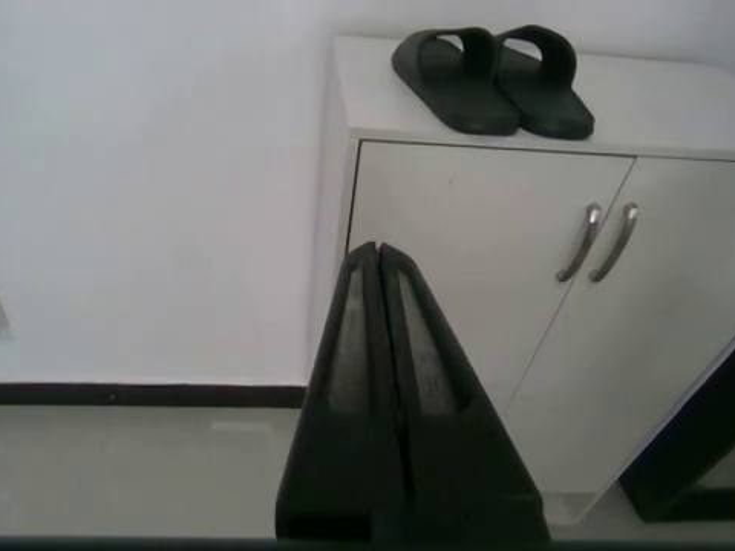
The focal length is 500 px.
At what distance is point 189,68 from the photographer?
58.1 centimetres

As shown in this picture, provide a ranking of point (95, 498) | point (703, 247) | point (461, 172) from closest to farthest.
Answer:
point (461, 172) → point (703, 247) → point (95, 498)

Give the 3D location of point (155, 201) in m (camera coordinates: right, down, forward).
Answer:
(-0.296, -0.104, 0.676)

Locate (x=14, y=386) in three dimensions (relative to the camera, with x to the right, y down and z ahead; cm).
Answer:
(-64.1, 20.2, 85.4)

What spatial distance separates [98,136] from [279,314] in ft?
1.248

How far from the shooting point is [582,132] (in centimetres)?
40.6

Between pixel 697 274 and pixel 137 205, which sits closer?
pixel 697 274

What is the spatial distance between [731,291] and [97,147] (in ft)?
2.487

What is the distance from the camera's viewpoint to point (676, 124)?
471 millimetres

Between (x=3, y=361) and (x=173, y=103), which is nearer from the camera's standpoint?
(x=173, y=103)

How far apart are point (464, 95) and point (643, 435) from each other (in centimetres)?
56.9

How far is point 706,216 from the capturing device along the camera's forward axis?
476 millimetres

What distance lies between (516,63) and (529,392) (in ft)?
1.241

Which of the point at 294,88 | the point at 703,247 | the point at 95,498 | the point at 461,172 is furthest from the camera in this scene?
the point at 95,498

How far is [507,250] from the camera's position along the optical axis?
46.7 cm

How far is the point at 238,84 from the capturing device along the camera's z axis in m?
0.602

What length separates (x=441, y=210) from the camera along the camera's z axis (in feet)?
1.395

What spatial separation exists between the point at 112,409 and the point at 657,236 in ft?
3.017

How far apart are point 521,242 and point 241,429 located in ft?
2.237

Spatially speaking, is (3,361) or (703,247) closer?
(703,247)

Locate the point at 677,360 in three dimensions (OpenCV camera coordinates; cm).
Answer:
(36.6, 10.1, 60.7)

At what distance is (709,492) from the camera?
0.905 m

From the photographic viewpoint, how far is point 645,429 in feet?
2.309
